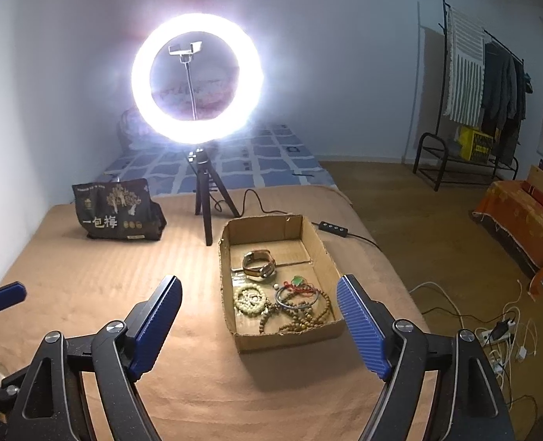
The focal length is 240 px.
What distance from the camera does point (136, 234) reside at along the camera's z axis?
489 millimetres

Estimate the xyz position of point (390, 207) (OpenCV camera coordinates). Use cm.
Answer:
(70.1, -7.0, 129.5)

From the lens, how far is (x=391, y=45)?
1329 mm

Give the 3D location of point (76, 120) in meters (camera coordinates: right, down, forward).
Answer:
(-0.783, -0.401, 0.666)

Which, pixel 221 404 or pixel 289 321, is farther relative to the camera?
pixel 289 321

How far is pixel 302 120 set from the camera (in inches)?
65.30

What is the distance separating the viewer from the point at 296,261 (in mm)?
455

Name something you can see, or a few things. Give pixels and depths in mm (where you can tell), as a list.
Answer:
- black snack bag (116, 210): 471 mm
- black tripod (204, 204): 498 mm
- pale bead bracelet (250, 299)
- shallow cardboard box (327, 251)
- brown-strapped watch (259, 264): 445 mm

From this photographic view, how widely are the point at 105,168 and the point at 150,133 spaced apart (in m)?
0.30

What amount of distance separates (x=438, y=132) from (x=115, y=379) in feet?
7.75

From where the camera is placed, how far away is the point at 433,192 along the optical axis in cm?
146.5

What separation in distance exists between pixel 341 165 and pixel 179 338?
1750mm

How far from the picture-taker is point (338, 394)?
0.25 metres

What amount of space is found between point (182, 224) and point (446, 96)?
6.333ft

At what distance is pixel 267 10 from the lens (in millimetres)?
1161

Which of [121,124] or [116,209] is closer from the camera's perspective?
[116,209]

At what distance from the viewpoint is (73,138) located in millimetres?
672

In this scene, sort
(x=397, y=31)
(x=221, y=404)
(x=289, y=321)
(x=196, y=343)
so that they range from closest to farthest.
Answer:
(x=221, y=404)
(x=196, y=343)
(x=289, y=321)
(x=397, y=31)
